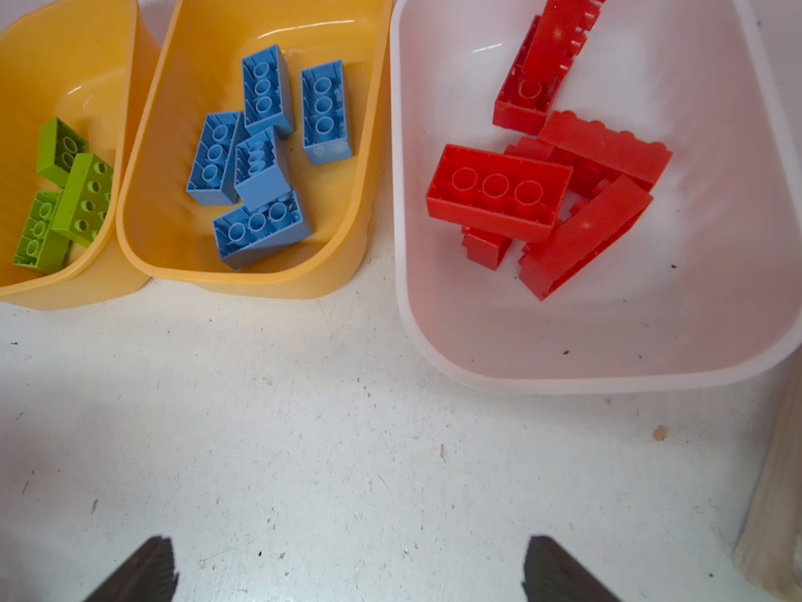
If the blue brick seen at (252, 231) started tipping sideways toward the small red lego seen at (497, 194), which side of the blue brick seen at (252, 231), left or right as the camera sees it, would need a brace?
Right.

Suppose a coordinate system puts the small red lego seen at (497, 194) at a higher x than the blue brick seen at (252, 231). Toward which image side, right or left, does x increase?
Right.

